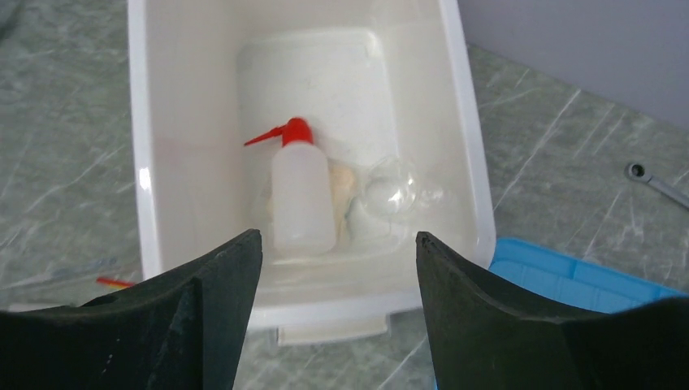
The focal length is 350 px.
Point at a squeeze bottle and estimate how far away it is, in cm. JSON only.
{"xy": [305, 236], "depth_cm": 31.9}
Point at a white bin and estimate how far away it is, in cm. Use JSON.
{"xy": [355, 64], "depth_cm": 43.2}
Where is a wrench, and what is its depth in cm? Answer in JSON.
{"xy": [637, 174], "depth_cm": 42.5}
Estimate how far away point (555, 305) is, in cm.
7.4
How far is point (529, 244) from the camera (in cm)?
39.7
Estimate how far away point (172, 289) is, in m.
0.083
